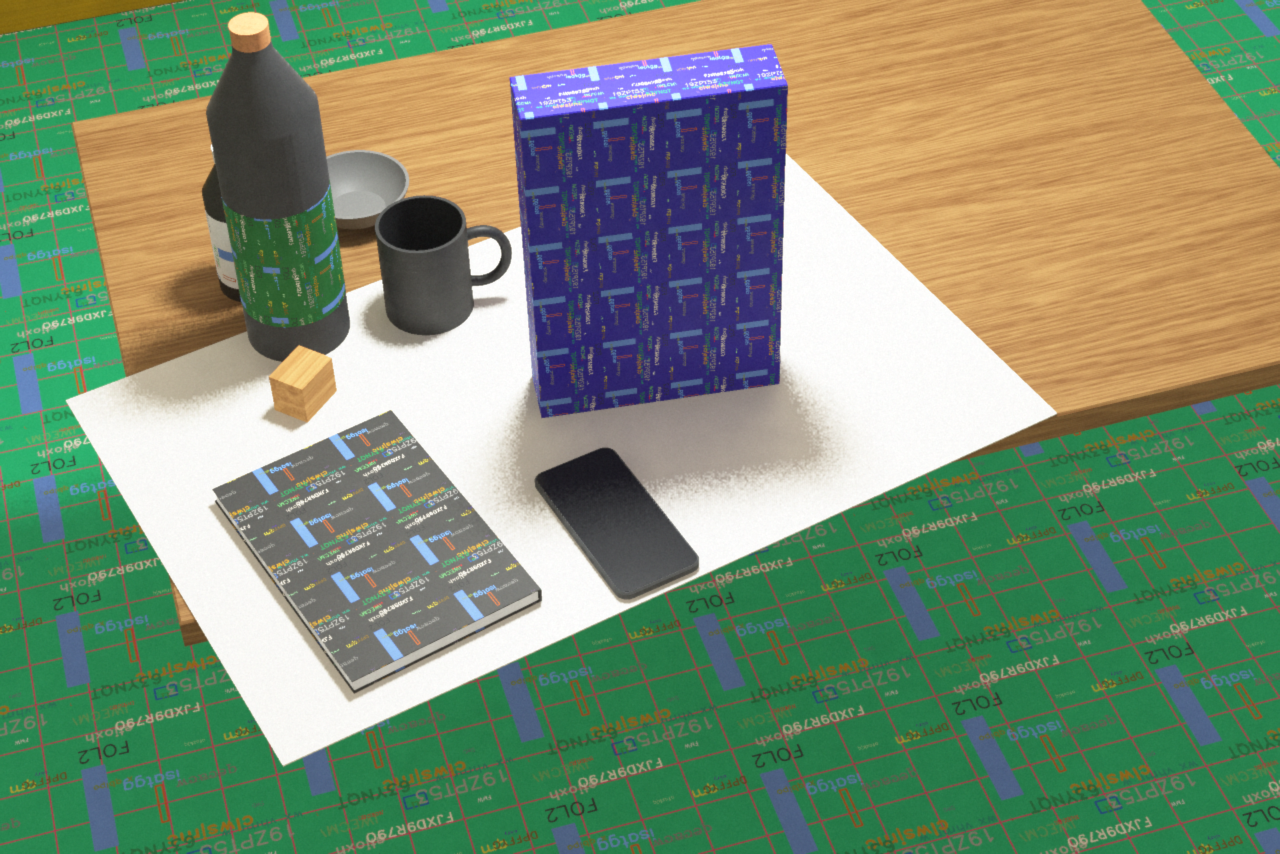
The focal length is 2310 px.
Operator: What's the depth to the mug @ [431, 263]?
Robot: Approx. 1.91 metres
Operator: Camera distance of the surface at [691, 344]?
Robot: Approx. 1.87 metres
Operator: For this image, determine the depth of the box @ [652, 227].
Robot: Approx. 1.77 metres
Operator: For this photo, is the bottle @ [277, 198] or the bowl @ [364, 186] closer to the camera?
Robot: The bottle
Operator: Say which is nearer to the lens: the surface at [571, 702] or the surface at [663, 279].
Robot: The surface at [663, 279]
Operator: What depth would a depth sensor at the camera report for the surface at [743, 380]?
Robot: Approx. 1.90 metres
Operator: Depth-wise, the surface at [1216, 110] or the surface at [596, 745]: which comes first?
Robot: The surface at [1216, 110]
